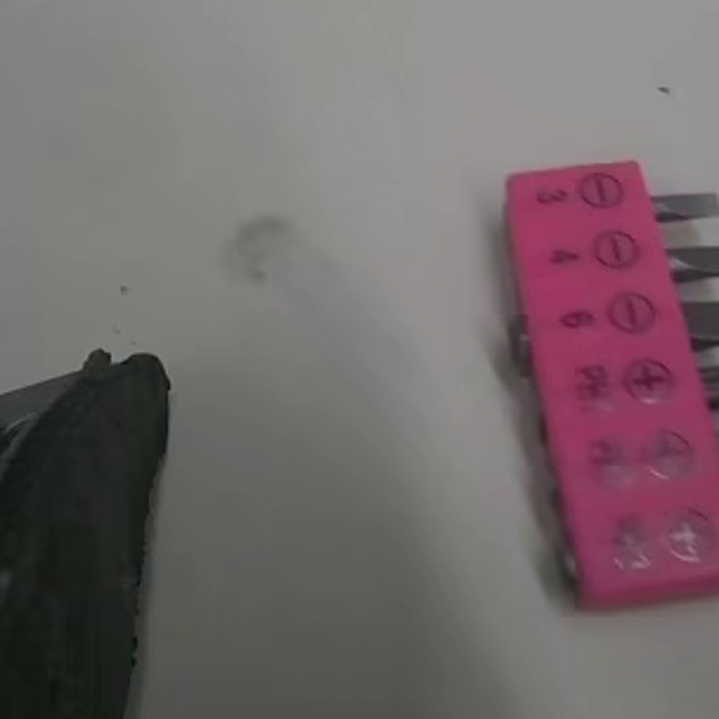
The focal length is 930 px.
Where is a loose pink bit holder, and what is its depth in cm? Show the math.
Position in the image: (630, 386)
Edges: (567, 168), (670, 598)
Apparent size = √((670 - 567)² + (598 - 168)²) = 442 px
Actual size ≈ 4.7 cm
Distance from the camera = focal length × actual size / apparent size = 930 × 4.7 / 442 = 9.9 cm
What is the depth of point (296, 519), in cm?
9.5
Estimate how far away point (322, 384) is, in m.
0.10
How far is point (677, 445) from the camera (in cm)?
8.9
